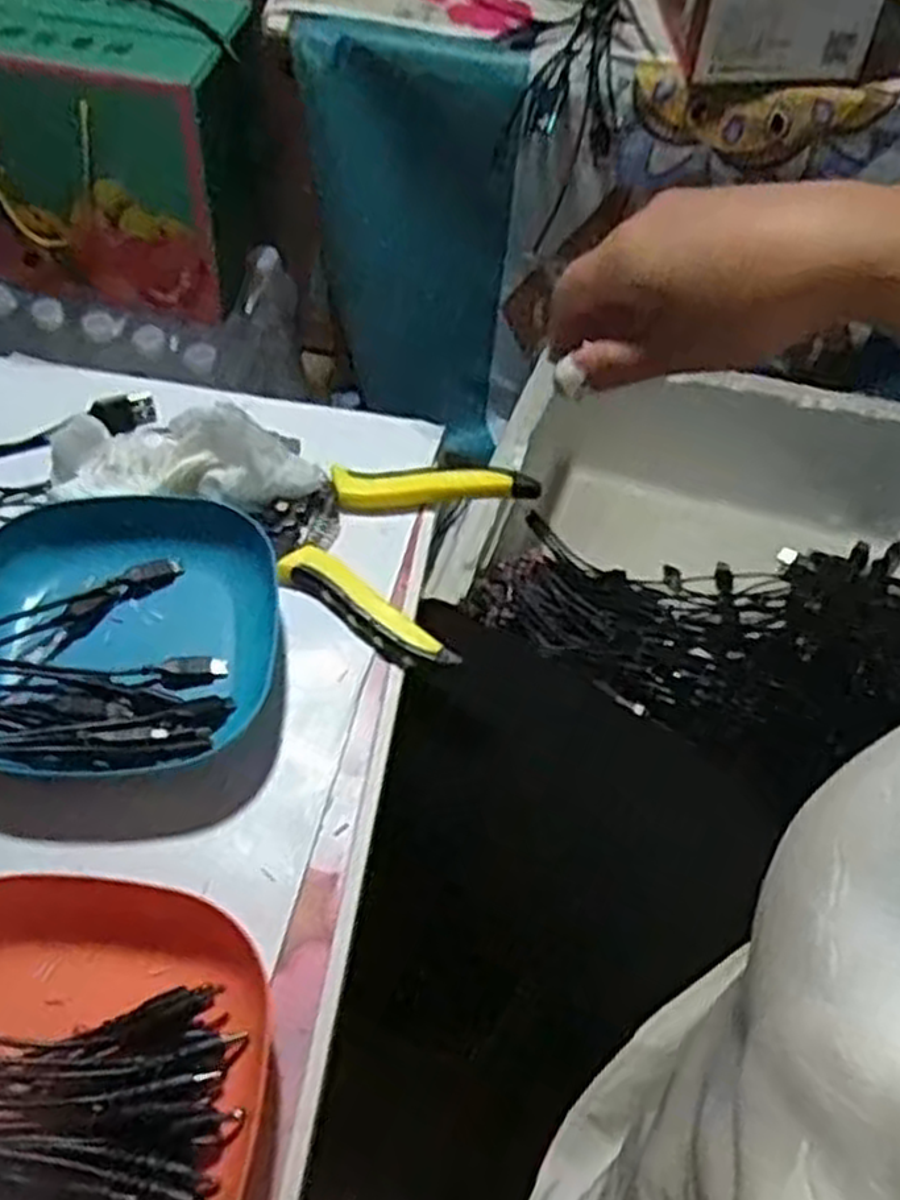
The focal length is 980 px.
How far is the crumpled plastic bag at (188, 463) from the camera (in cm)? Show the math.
Edges: (50, 453), (326, 472)
True size ≈ 13.4 cm
Size in the image = √((326 − 50)² + (472 − 453)²) = 277 px
Distance = focal length × true size ÷ size in the image = 980 × 13.4 ÷ 277 = 47.4 cm
